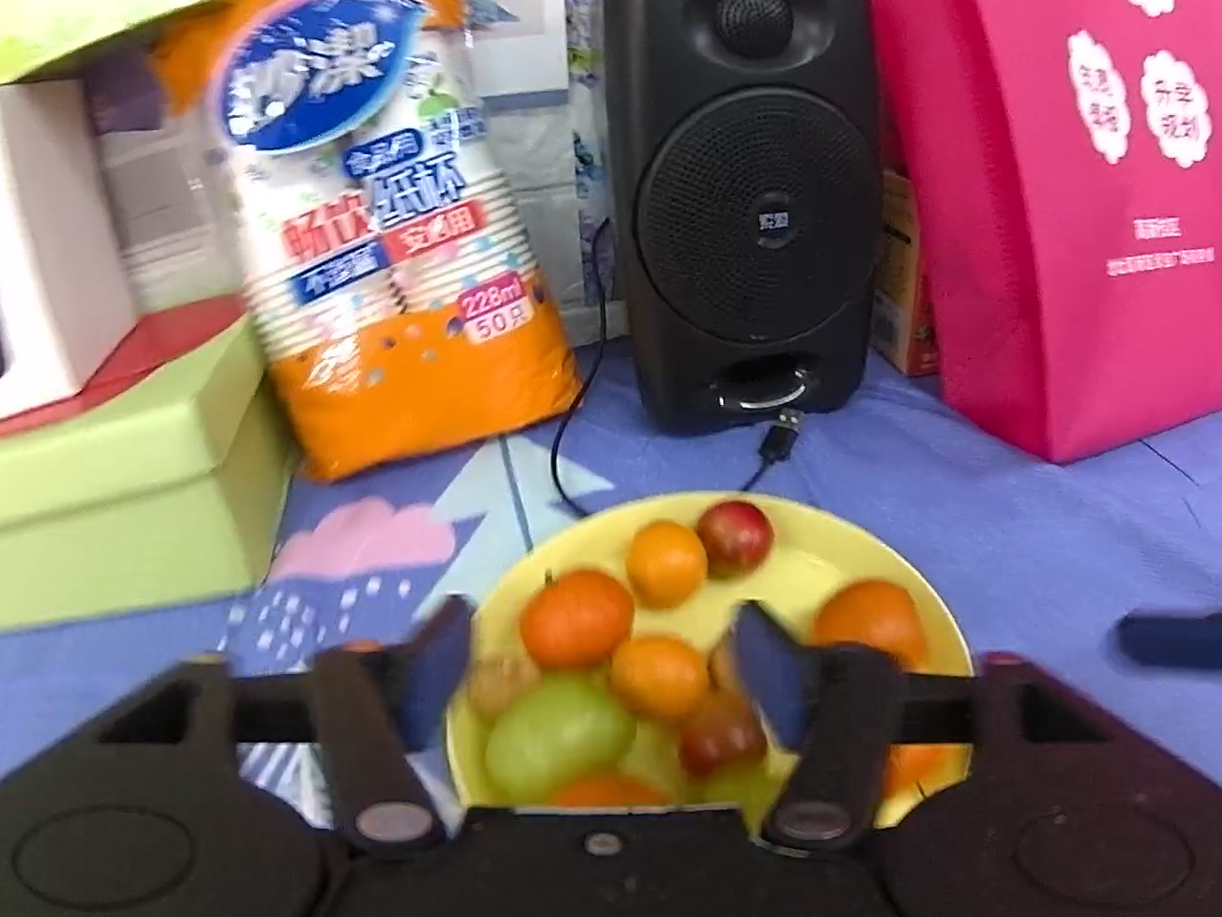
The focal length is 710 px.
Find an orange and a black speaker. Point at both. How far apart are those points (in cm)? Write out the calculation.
Orange: at (667, 558), depth: about 26.2 cm
Black speaker: at (742, 74), depth: about 26.1 cm
Offset across the image: about 19.6 cm
Depth offset = 26.2 - 26.1 = 0.1 cm
Total distance = sqrt(offset across the image^2 + depth offset^2) = sqrt(19.6^2 + 0.1^2) = 19.6 cm
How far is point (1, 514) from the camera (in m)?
0.225
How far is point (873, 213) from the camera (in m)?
0.300
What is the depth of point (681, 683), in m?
0.218
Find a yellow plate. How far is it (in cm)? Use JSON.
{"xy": [821, 553], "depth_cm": 27.5}
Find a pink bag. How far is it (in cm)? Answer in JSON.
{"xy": [1065, 74], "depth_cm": 25.9}
